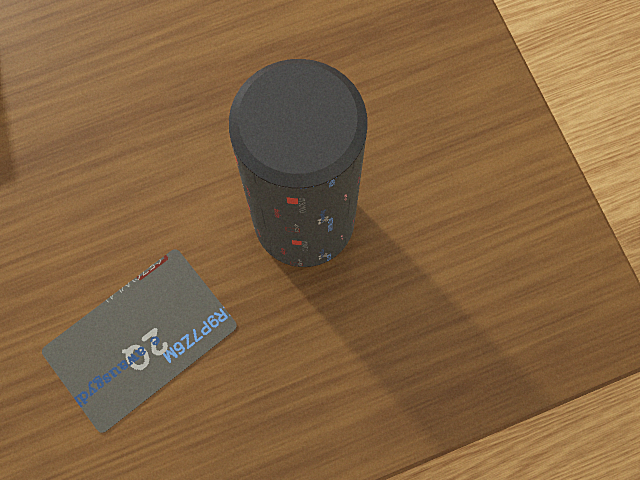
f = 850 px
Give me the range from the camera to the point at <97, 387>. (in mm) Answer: 424mm
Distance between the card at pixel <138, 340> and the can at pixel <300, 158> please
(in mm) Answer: 165mm
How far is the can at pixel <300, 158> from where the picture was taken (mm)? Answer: 315mm
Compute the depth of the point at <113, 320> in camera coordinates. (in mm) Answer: 433mm
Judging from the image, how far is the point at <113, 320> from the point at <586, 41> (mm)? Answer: 1044mm
